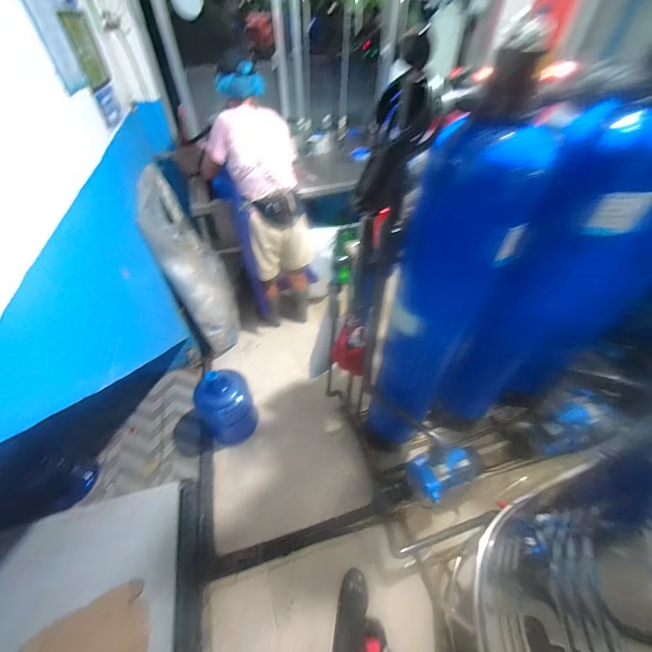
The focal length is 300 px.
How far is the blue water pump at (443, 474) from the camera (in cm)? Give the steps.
Opposite edges: (412, 489), (473, 450)
Actual size ≈ 29.1 cm
Size in the image = √((473 − 412)² + (489 − 450)²) = 72 px
Depth = focal length × actual size ÷ size in the image = 300 × 29.1 ÷ 72 = 121.2 cm
